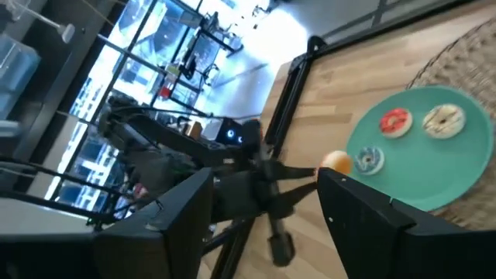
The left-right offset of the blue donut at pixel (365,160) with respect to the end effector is 18.5 cm right.
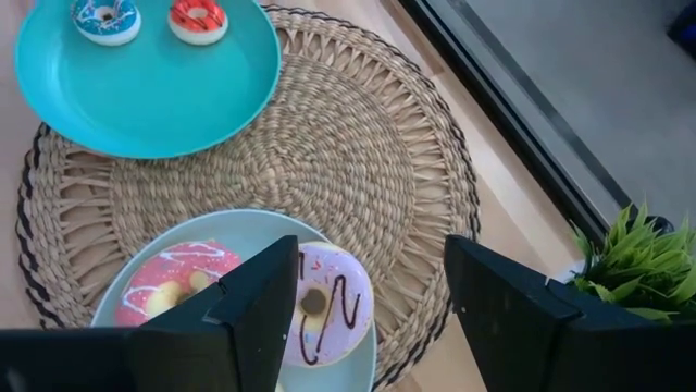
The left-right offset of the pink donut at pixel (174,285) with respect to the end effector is 12.1 cm left.
